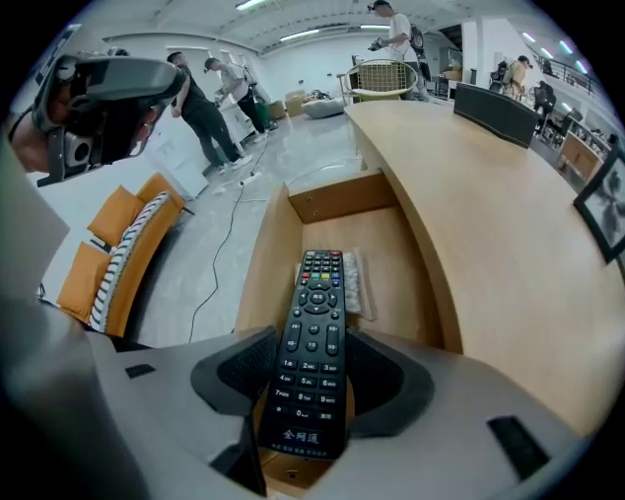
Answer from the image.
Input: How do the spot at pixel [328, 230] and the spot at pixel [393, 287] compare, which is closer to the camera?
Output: The spot at pixel [393, 287]
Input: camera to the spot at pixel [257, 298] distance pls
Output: 0.128 m
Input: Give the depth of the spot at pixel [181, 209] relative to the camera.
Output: 1.053 m
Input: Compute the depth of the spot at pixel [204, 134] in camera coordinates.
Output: 1.255 m
